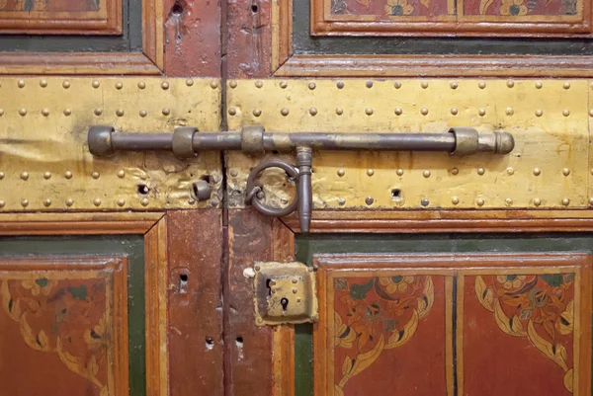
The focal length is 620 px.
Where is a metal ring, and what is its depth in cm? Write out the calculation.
Location: (252, 186)
Endpoints: (270, 161), (274, 215)
Span in the image = sqrt((274 - 270)**2 + (215 - 161)**2) = 54 px
True span ~ 5.9 cm
Depth = focal length * true span / span in the image = 620 * 5.9 / 54 = 67.7 cm
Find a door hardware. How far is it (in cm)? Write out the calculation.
Location: (293, 143)
Endpoints: (91, 152), (512, 149)
Span in the image = sqrt((512 - 91)**2 + (152 - 149)**2) = 421 px
True span ~ 45.3 cm
Depth = focal length * true span / span in the image = 620 * 45.3 / 421 = 66.7 cm
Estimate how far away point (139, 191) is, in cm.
68.9
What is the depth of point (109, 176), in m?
0.68
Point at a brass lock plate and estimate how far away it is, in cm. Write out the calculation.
Location: (285, 293)
Endpoints: (254, 265), (315, 320)
Span in the image = sqrt((315 - 254)**2 + (320 - 265)**2) = 82 px
True span ~ 9.3 cm
Depth = focal length * true span / span in the image = 620 * 9.3 / 82 = 70.3 cm
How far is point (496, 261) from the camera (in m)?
0.71
